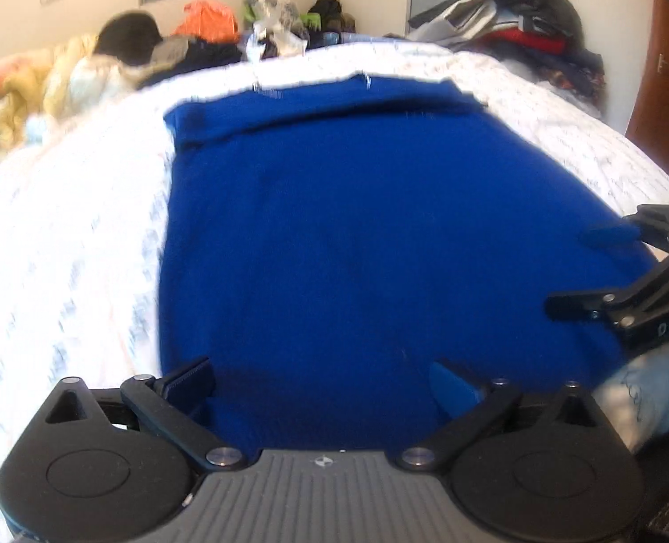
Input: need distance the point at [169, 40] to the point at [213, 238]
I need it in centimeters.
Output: 109.2 centimeters.
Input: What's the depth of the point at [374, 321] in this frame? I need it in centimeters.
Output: 17.0 centimeters.
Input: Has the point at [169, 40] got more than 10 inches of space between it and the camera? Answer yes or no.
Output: Yes.
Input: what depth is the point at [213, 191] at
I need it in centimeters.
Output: 25.4 centimeters.
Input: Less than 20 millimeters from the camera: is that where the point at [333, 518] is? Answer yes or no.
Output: No.
